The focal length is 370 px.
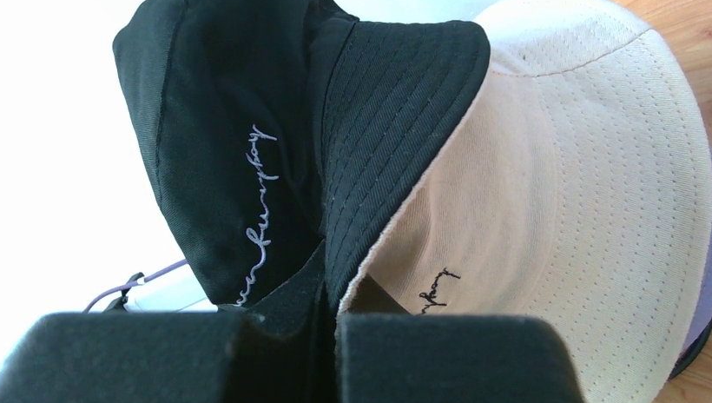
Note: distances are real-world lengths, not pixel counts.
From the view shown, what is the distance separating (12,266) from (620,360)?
1067mm

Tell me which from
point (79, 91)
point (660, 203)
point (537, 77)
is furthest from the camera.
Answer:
point (79, 91)

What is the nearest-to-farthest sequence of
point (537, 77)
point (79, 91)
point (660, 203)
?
point (660, 203) → point (537, 77) → point (79, 91)

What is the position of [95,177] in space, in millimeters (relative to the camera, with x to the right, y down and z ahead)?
(-582, -53, 821)

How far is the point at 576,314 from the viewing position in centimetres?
16.8

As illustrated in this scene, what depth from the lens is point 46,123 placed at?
2.586ft

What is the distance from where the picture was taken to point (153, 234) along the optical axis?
862 mm

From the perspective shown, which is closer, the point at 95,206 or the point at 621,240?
the point at 621,240

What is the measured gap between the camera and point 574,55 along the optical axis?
18.1cm

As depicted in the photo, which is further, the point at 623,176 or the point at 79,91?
the point at 79,91

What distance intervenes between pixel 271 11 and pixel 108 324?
0.426 feet

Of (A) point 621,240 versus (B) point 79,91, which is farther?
(B) point 79,91

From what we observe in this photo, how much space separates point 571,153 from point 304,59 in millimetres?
131

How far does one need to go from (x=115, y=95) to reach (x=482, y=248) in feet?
3.009

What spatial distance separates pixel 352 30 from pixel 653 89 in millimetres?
138

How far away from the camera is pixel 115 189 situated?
0.834 m

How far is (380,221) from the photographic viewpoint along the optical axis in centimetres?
8.9

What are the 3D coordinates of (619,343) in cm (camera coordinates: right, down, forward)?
(11.4, 6.1, 16.1)

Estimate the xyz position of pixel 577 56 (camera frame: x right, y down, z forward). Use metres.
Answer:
(0.108, -0.071, 0.180)

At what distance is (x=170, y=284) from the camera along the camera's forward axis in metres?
0.502

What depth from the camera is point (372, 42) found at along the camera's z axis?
0.121 meters

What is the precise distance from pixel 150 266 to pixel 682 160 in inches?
37.55

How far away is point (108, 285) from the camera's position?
2.780 feet
